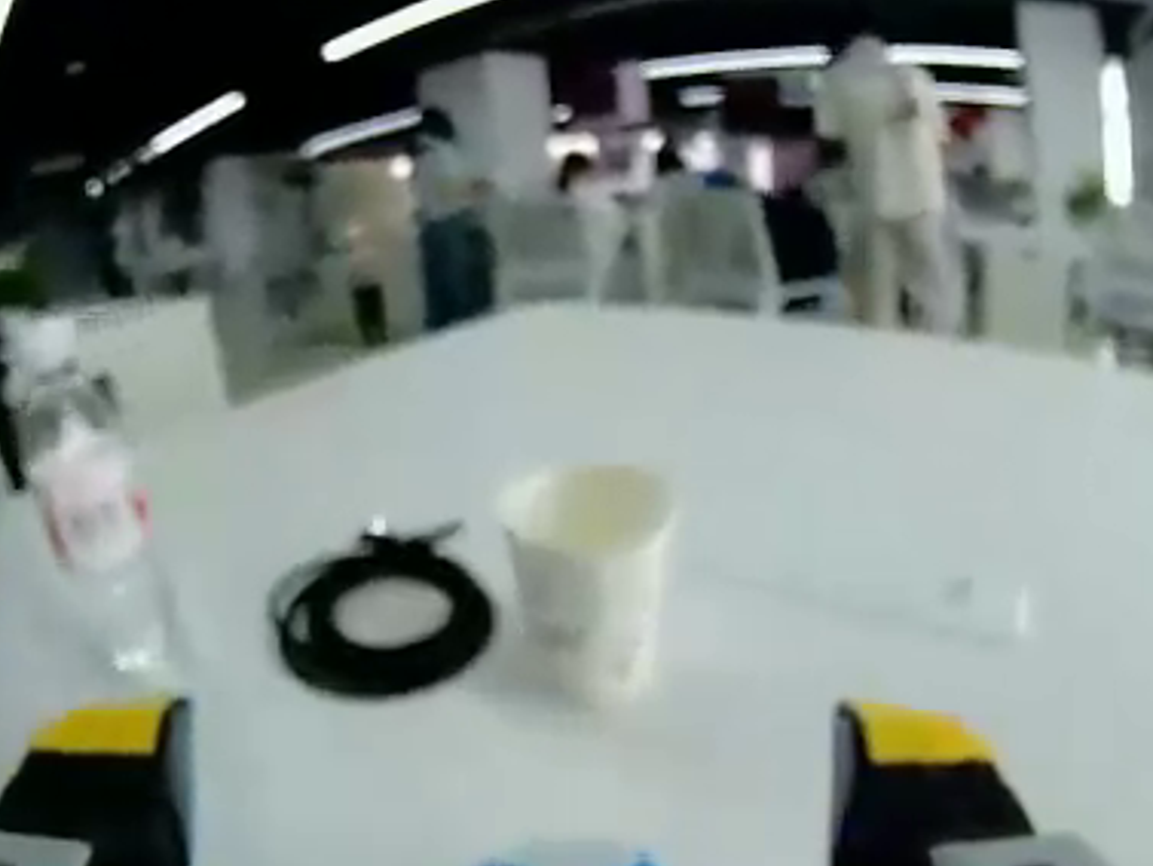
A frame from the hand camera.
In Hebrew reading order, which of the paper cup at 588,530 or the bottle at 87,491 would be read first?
the paper cup
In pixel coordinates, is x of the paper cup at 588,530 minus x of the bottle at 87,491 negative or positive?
positive
